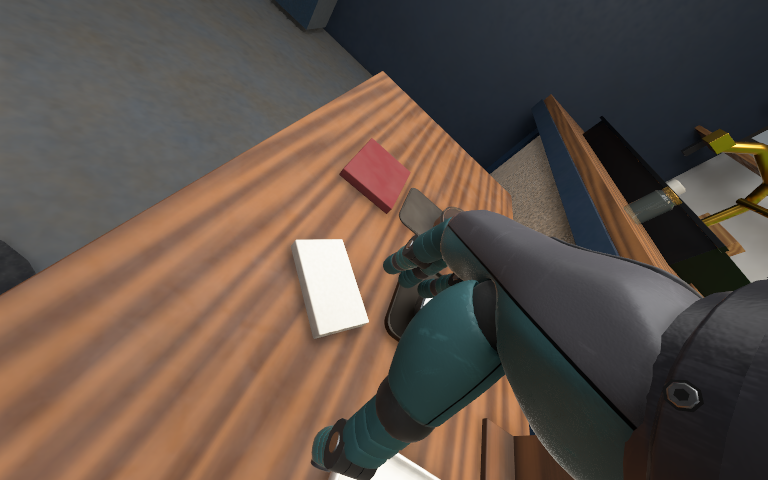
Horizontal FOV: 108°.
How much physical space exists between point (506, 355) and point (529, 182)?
2054mm

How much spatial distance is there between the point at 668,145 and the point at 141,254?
3794mm

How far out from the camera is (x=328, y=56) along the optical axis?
2588 millimetres

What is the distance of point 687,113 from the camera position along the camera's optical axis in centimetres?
241.8

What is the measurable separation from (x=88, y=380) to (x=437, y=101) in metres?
3.240

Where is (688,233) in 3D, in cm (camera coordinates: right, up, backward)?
(119.7, 2.6, -110.3)

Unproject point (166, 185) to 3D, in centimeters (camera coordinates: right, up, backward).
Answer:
(-88.1, 22.1, -113.5)

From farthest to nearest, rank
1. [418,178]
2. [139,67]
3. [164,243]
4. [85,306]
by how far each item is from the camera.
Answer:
[139,67]
[418,178]
[164,243]
[85,306]

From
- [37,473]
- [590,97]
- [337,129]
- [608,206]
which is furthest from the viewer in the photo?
[590,97]

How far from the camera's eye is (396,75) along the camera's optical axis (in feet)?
9.521

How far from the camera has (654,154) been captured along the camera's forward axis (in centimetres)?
266.8

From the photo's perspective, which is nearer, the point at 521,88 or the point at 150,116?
the point at 150,116

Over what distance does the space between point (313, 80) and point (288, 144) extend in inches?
83.58

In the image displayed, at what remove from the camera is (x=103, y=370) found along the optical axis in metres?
0.210

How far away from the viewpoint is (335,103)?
603 millimetres

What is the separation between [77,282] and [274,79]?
2.103 meters

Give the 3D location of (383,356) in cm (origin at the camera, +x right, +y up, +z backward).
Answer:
(-0.1, -14.9, -35.8)

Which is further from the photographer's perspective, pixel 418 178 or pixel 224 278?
pixel 418 178

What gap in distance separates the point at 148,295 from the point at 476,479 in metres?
0.419

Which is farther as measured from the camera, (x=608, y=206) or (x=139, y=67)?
(x=139, y=67)

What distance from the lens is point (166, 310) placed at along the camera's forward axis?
0.822 ft

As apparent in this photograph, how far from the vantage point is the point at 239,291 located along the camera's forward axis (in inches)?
11.62

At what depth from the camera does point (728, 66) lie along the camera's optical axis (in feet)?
7.145
